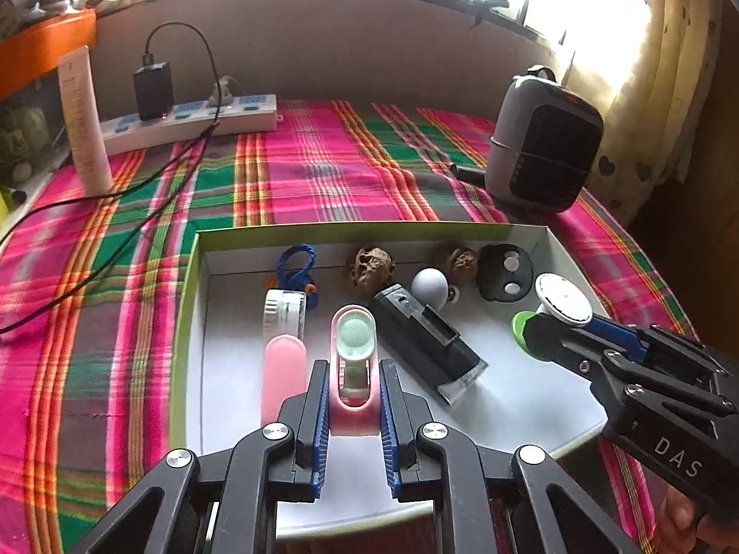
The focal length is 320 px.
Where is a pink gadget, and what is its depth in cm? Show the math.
Location: (354, 358)
Opposite edges: (330, 371), (378, 370)
Apparent size = sqrt((378 - 330)^2 + (371 - 370)^2) = 48 px
Actual size ≈ 1.7 cm
Distance = focal length * actual size / apparent size = 320 * 1.7 / 48 = 11.3 cm
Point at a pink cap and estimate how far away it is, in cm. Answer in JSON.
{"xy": [285, 356], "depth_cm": 12.7}
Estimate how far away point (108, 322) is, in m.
0.15
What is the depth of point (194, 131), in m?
0.29
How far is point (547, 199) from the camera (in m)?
0.27
